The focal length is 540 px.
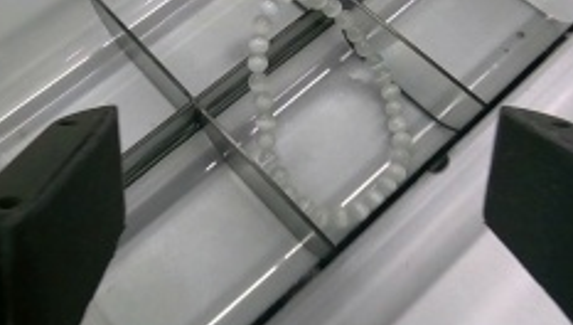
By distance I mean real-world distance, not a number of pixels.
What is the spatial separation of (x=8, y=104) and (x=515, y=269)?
0.565ft

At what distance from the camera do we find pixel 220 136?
0.153 metres

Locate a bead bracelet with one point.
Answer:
(325, 114)

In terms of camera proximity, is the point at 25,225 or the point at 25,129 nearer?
the point at 25,225

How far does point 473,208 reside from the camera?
166 millimetres

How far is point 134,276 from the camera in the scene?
0.523 ft

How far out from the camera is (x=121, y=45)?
7.29 inches

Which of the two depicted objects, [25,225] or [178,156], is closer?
[25,225]

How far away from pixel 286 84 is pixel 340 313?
7.6cm

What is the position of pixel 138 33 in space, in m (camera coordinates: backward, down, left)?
(-0.191, -0.047, 0.054)

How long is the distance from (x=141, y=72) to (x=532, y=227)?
13.8 centimetres

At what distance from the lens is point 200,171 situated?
17.0 centimetres

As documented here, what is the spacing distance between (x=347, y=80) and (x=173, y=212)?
73 millimetres

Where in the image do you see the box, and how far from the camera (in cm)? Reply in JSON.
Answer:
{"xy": [264, 87], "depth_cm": 17.9}

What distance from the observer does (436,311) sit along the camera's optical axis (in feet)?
0.510

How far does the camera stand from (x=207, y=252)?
162mm

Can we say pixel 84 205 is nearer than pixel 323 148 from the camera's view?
Yes

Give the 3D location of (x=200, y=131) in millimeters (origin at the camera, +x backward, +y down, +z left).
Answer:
(-173, -10, 28)

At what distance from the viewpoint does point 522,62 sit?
0.184 meters
